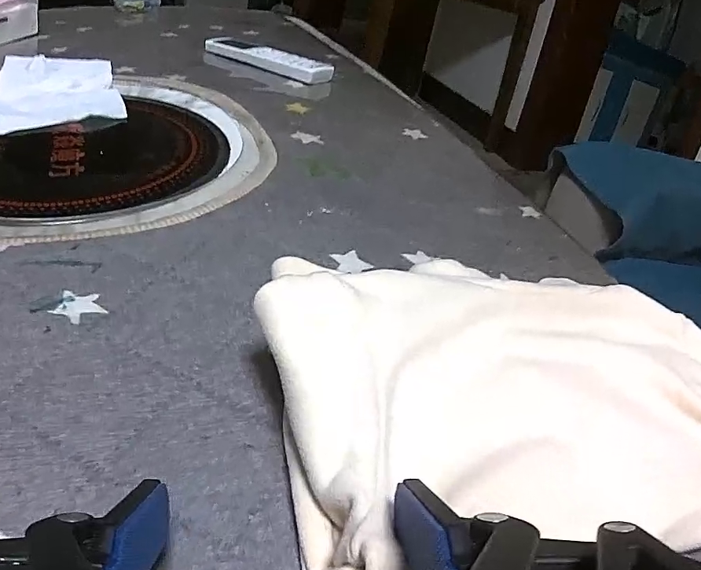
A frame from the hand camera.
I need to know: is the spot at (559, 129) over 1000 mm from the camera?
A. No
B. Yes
B. Yes
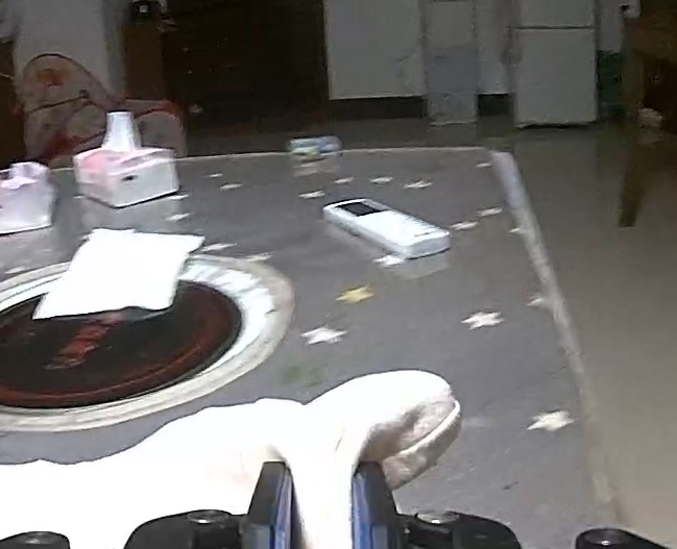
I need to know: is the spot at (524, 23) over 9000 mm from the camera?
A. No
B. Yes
A. No
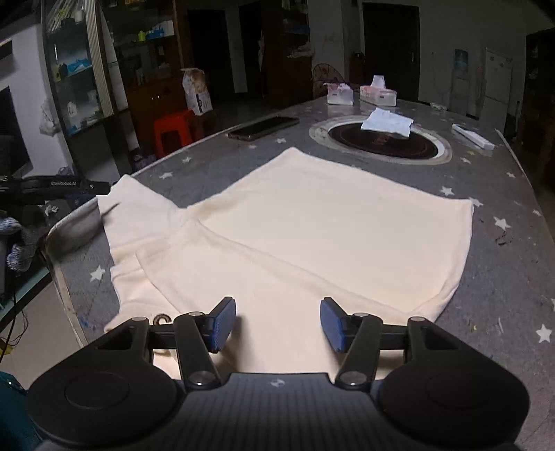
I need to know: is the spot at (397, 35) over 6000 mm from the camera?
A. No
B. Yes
A. No
